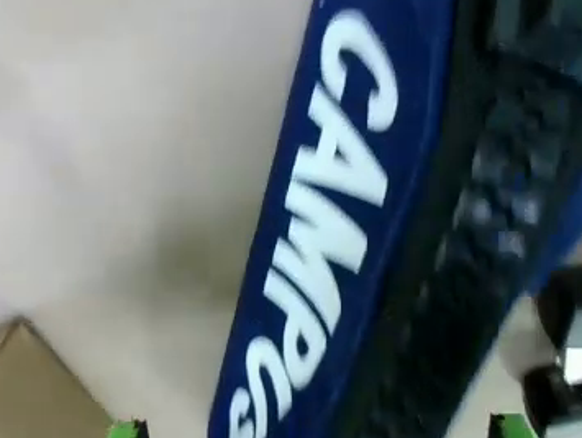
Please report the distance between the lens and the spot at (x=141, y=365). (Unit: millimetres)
224 mm
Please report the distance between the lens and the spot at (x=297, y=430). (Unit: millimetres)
135 mm
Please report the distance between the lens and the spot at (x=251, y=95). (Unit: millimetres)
176 mm
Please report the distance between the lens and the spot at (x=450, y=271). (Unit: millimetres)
102 mm
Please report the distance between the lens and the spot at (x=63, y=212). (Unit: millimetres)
197 mm
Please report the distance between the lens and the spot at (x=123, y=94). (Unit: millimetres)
178 mm
